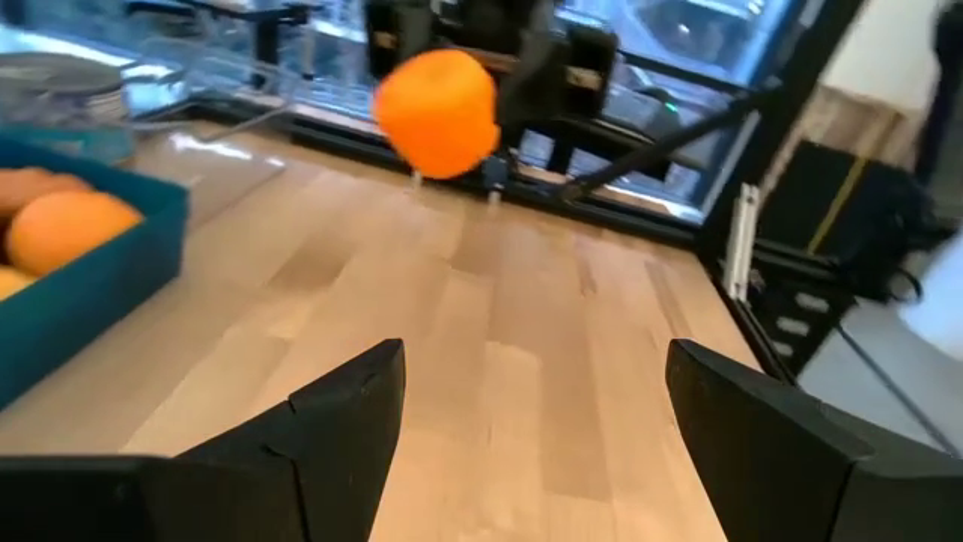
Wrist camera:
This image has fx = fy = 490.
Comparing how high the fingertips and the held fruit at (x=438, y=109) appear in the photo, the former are lower.
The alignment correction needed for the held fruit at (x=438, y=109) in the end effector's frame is 3.7 centimeters left and 5.0 centimeters up.
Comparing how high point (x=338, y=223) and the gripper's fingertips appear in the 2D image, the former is higher.
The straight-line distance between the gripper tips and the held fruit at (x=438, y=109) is 19.7 centimeters.
